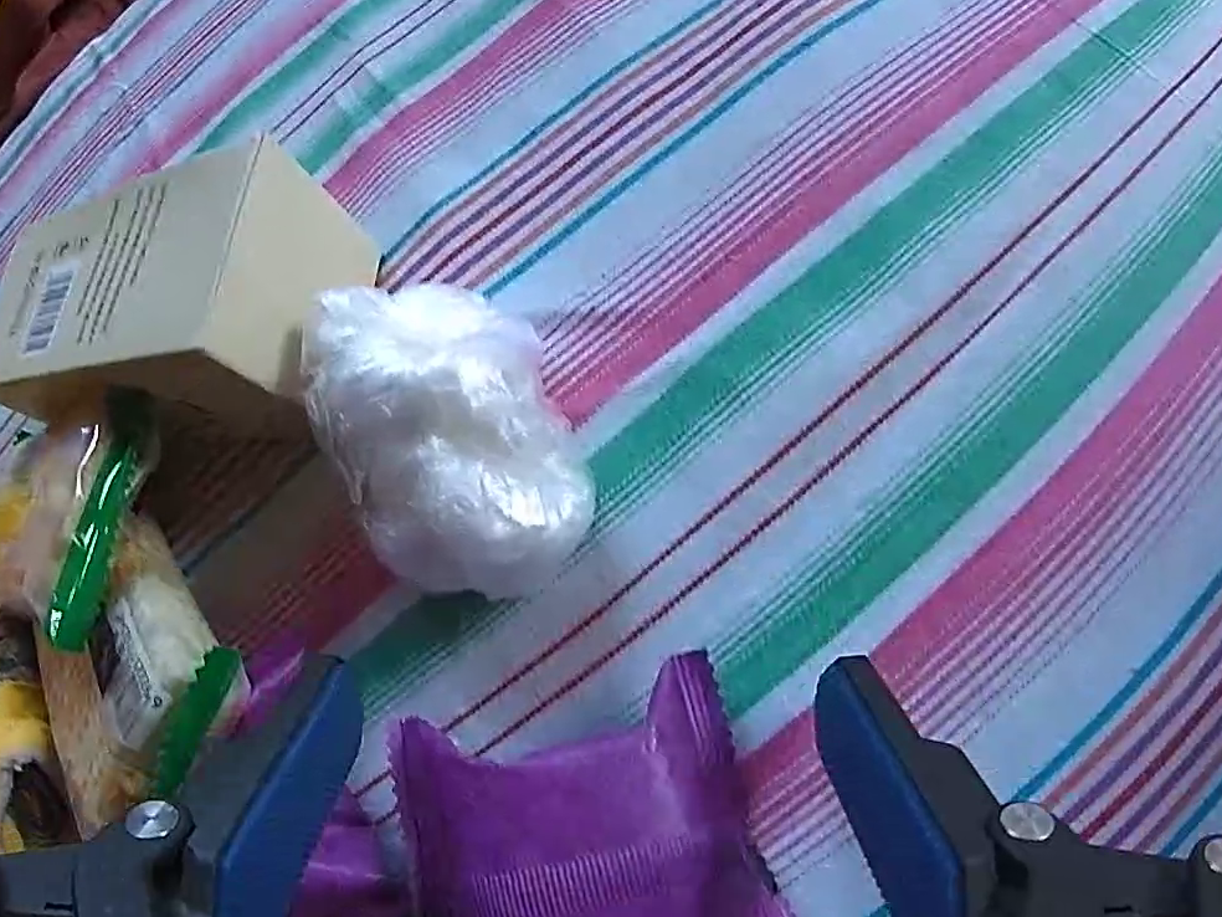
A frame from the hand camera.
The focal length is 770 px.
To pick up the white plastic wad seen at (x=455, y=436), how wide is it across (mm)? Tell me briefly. It measures about 40 mm.
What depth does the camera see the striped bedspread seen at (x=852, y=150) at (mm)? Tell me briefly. About 152 mm from the camera.
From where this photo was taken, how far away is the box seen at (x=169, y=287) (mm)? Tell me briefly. Its depth is about 131 mm.
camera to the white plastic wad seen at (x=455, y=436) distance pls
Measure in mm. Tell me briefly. I'd say 127 mm.
